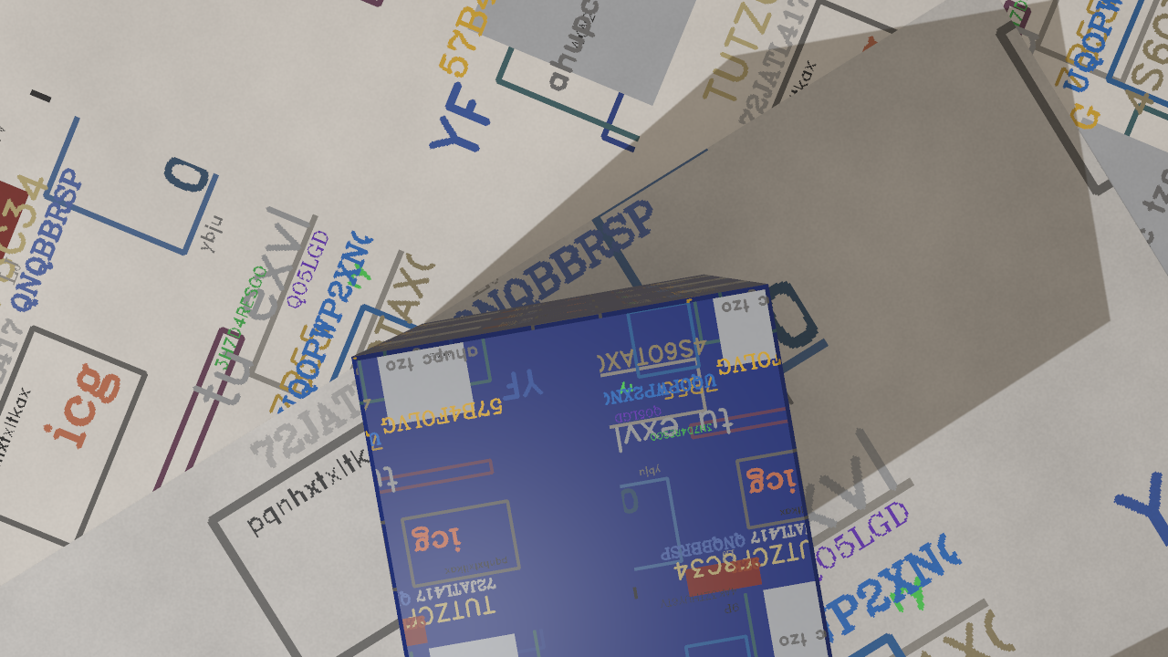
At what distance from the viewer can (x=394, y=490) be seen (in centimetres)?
38.5

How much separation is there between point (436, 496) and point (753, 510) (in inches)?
2.11

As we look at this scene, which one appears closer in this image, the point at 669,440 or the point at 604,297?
the point at 669,440

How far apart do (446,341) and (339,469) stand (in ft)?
0.64

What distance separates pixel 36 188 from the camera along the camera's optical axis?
0.57 m

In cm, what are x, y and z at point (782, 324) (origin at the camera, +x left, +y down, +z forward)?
(-5.0, -0.1, 57.2)

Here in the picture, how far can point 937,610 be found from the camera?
1.887 feet

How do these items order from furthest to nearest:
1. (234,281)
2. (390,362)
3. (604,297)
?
(234,281) > (604,297) > (390,362)

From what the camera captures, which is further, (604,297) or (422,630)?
(604,297)

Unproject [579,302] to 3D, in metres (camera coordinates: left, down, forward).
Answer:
(0.001, -0.006, 0.497)

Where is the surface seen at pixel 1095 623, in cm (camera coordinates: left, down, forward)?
(-12.9, 7.5, 57.5)

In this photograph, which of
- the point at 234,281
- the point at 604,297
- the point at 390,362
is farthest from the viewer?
the point at 234,281

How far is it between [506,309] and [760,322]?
180 millimetres

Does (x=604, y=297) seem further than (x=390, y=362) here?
Yes

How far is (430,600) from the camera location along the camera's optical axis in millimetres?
386

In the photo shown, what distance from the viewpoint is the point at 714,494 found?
385 millimetres

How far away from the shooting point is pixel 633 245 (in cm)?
57.2

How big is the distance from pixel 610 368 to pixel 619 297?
0.10 metres

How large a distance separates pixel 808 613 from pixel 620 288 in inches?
7.75

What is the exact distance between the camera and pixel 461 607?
15.19 inches

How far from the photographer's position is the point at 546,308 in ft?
1.61

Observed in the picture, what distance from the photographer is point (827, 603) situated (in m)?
0.57

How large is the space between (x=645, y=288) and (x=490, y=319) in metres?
0.05
